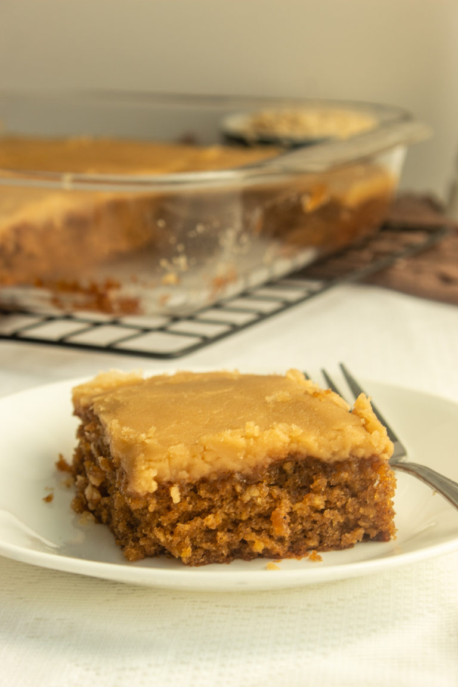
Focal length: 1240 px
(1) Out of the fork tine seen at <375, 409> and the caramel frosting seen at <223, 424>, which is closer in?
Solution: the caramel frosting
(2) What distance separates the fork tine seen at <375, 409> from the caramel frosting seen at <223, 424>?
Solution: roughly 6.9 centimetres
